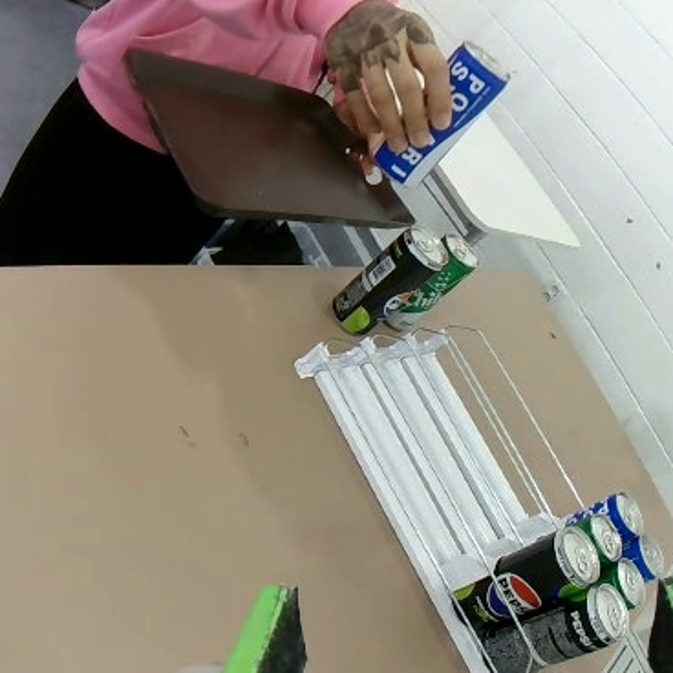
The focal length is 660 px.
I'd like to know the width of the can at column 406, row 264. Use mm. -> 52 millimeters
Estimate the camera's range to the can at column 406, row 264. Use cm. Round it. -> 68 centimeters
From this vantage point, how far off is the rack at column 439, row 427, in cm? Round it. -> 75 centimeters
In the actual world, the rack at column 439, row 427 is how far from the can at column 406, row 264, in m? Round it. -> 0.19 meters
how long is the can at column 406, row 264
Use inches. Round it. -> 5 inches
